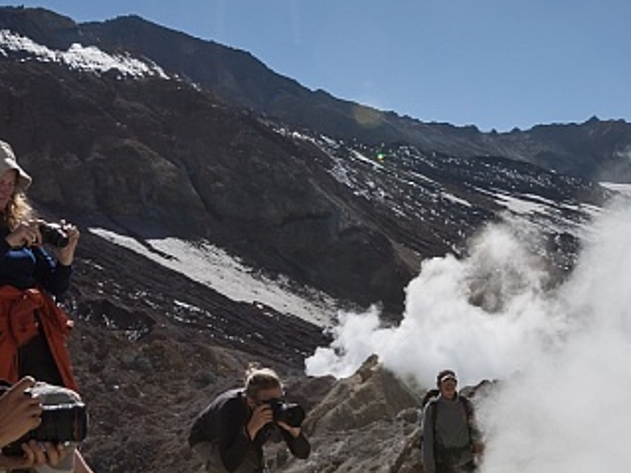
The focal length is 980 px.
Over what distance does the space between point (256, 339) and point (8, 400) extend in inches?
1140

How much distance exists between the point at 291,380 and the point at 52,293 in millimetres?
18953

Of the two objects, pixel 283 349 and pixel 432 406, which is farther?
pixel 283 349

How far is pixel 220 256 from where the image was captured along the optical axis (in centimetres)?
4239

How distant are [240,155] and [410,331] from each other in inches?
1203

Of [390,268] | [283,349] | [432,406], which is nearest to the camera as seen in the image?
[432,406]

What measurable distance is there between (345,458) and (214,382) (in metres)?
8.15

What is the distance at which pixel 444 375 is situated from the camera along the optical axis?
724 centimetres

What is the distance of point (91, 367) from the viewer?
72.5 ft

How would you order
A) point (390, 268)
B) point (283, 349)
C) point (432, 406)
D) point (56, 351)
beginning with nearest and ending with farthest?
1. point (56, 351)
2. point (432, 406)
3. point (283, 349)
4. point (390, 268)

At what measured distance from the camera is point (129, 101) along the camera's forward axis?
50.2 m

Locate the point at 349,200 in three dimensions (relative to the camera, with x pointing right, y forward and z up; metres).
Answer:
(1.88, 50.16, 1.74)

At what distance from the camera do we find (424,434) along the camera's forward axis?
268 inches

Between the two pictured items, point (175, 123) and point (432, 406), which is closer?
point (432, 406)

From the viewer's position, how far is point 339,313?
40590 millimetres

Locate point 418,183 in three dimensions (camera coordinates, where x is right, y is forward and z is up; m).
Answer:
(6.90, 63.82, 3.41)

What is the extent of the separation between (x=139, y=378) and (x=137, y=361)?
2.25 ft

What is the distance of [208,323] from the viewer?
30.6 m

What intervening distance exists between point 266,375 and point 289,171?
4317 centimetres

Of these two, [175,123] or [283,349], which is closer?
[283,349]

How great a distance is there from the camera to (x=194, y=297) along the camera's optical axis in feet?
109

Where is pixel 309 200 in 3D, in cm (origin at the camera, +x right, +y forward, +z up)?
(-12, 4762, 164)

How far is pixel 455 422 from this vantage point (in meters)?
6.81
